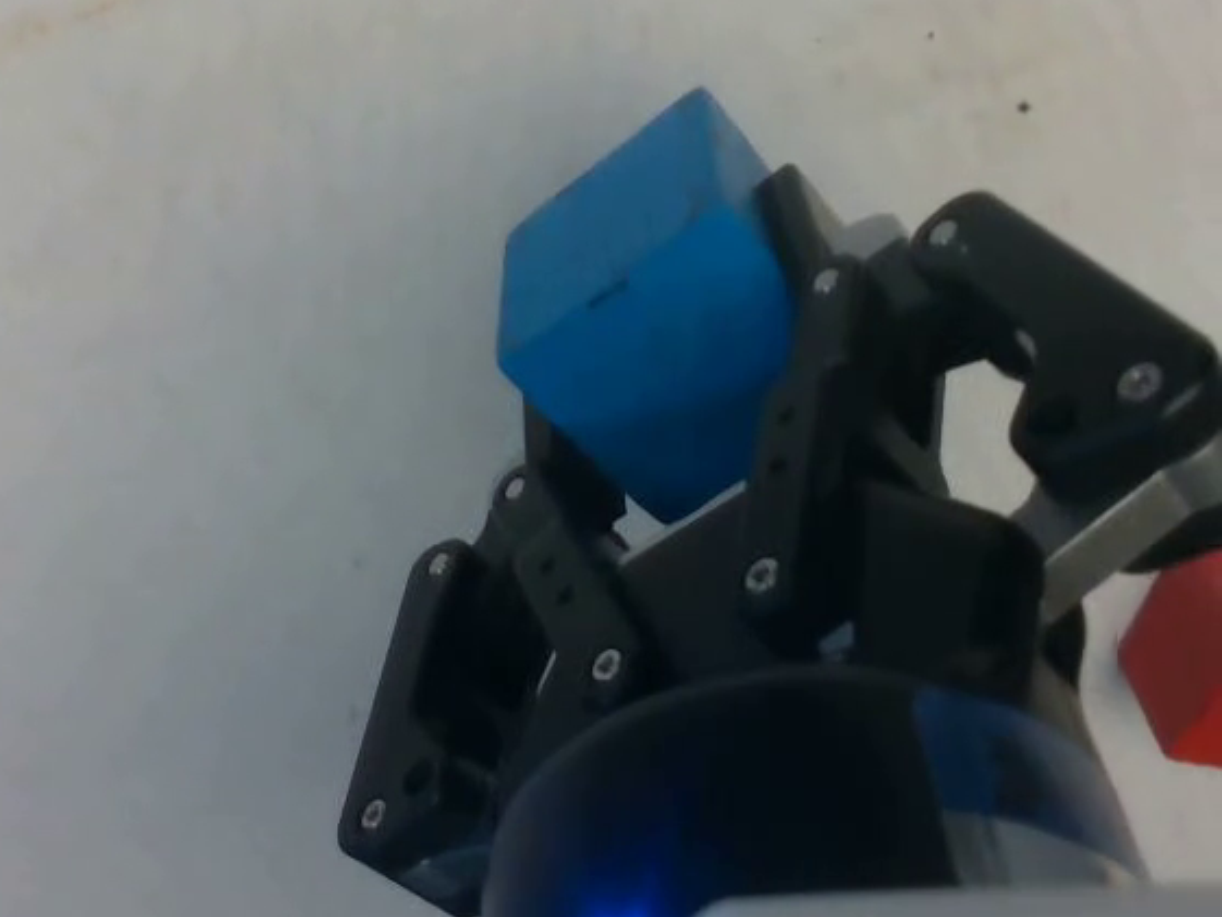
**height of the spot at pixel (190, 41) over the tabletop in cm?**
0.0 centimetres

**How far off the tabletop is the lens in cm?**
33.8 centimetres

